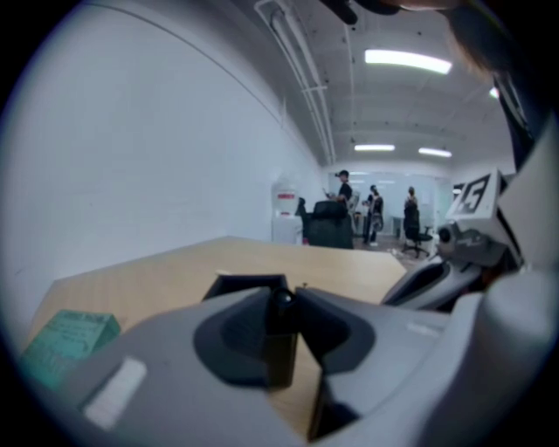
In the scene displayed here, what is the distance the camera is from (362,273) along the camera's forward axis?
1.179 feet

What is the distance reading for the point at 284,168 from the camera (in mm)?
1761

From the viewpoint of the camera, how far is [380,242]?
3.16 meters

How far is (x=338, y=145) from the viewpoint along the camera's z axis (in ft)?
13.92

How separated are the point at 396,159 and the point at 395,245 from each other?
309.2 centimetres

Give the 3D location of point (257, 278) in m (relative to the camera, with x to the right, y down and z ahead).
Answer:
(-0.030, 0.072, 0.163)

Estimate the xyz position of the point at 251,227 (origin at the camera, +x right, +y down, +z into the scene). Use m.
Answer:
(-0.266, 0.034, 1.182)

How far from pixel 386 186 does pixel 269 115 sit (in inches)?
176.42

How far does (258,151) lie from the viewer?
3.954 feet

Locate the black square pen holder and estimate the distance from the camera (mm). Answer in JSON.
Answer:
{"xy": [249, 285], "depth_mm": 162}

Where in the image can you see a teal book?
(65, 340)

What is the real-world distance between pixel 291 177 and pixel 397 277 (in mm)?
1346

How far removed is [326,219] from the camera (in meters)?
1.21

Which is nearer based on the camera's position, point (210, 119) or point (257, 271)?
point (257, 271)

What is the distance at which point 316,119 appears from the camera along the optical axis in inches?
83.20

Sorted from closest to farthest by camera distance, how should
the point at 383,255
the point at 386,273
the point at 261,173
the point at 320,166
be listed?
the point at 386,273, the point at 383,255, the point at 261,173, the point at 320,166

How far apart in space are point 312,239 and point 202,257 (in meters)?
0.91

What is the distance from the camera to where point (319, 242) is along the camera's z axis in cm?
116.1

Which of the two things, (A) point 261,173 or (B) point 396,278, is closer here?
(B) point 396,278
